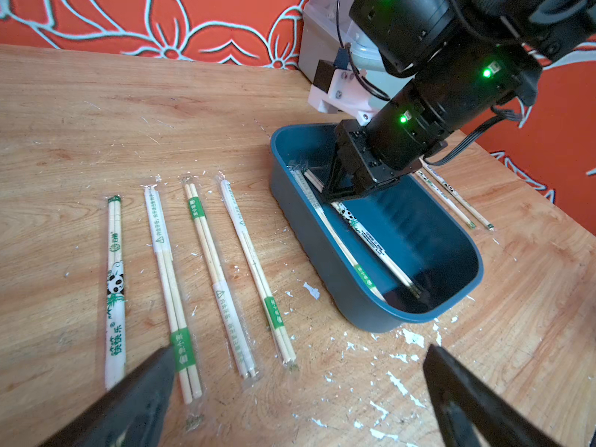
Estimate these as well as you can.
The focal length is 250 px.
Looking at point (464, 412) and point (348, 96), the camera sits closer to point (464, 412).
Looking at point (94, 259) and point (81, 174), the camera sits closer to point (94, 259).
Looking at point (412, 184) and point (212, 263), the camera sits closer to point (212, 263).
